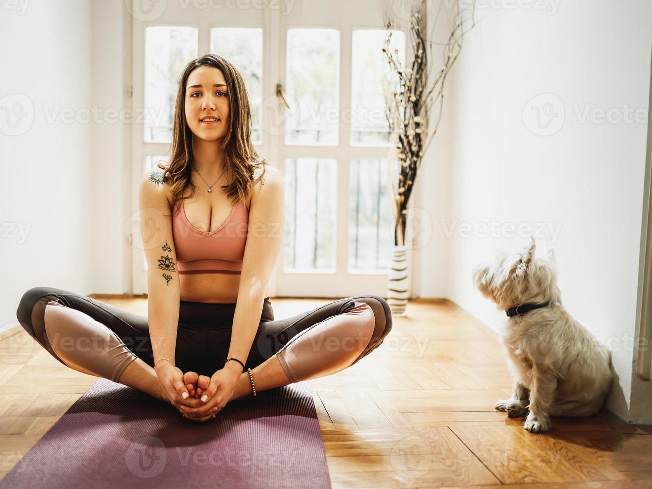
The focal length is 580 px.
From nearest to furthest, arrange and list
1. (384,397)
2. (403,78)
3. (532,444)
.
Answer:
(532,444) → (384,397) → (403,78)

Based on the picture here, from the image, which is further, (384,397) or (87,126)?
(87,126)

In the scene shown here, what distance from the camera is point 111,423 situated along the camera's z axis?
155 centimetres

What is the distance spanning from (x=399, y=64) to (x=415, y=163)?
0.58 metres

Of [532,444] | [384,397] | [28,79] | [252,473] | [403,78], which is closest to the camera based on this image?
[252,473]

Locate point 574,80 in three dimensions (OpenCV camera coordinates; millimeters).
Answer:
(887, -586, 2087)

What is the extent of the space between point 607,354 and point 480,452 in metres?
0.58

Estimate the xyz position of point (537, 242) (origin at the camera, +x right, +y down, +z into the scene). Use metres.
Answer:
(0.85, -0.01, 2.36)

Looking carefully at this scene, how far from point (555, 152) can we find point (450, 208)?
1.54 m

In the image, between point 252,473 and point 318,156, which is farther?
point 318,156

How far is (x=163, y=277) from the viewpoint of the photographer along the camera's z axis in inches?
66.6

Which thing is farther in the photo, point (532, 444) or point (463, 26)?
point (463, 26)

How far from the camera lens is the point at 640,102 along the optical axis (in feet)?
5.40

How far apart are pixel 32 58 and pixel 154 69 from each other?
3.33 ft

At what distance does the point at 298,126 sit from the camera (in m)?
3.79

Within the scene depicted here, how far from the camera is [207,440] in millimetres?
1453

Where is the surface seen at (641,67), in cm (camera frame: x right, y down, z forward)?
(88, -50, 164)

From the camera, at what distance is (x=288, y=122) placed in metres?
3.78

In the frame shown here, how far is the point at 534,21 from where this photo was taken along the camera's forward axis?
8.10 feet

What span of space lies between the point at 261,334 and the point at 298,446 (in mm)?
435

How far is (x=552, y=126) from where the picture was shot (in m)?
2.26

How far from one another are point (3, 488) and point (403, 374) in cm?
140

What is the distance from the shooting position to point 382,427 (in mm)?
1661
